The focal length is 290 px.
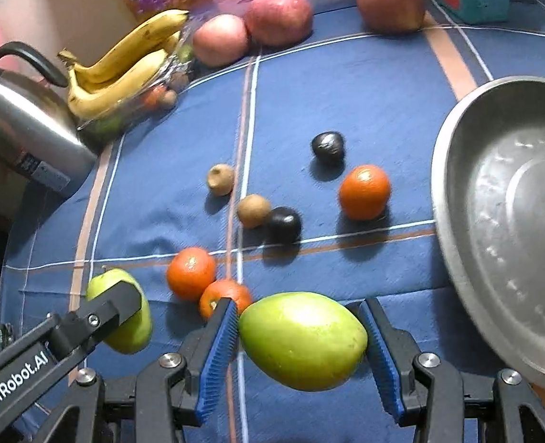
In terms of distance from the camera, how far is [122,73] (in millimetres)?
332

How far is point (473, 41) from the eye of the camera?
214mm

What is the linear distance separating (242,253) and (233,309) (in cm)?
11.4

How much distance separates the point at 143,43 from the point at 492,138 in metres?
0.387

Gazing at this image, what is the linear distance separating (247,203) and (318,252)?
0.203 ft

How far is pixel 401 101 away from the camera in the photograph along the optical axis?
0.721ft

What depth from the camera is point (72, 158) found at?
1.145 feet

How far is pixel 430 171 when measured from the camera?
19.0 cm

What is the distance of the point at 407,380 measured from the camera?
6.4cm

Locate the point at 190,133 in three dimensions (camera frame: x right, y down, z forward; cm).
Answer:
(-9.1, -9.7, 30.5)

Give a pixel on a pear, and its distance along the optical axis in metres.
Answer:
(302,340), 0.095 metres

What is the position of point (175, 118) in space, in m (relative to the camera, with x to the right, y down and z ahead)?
(-0.119, -0.125, 0.328)

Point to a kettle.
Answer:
(15, 125)

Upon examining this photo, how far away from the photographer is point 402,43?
24.4 centimetres

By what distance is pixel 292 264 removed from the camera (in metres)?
0.205

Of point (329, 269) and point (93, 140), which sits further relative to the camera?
point (93, 140)

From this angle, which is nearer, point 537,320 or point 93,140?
point 537,320

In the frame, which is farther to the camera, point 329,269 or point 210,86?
point 210,86

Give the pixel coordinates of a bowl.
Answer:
(454, 207)

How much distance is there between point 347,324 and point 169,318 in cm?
17.8
